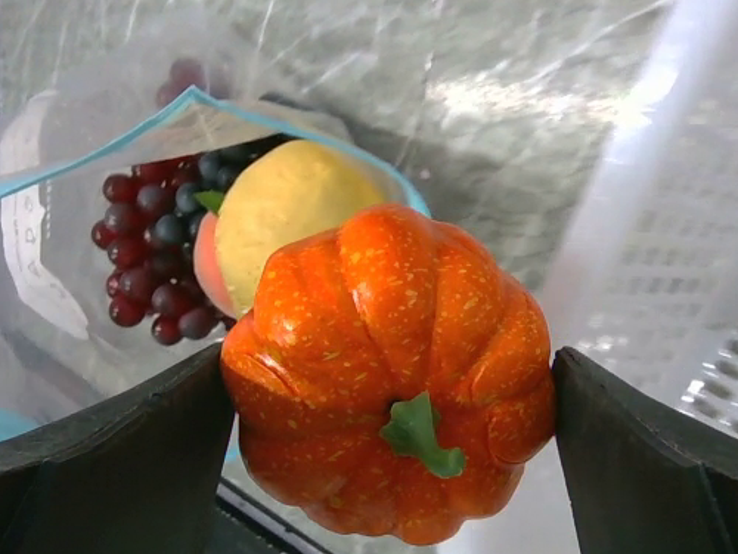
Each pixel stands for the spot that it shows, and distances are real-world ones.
Q: Now find how far point (445,219) is from point (306,70).
A: About 129 mm, straight-line.
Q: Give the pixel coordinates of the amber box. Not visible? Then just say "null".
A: null
Q: Point to an orange toy pumpkin, then give the depth in millimeters. Not visible? Then just say "null".
A: (390,371), 119 mm
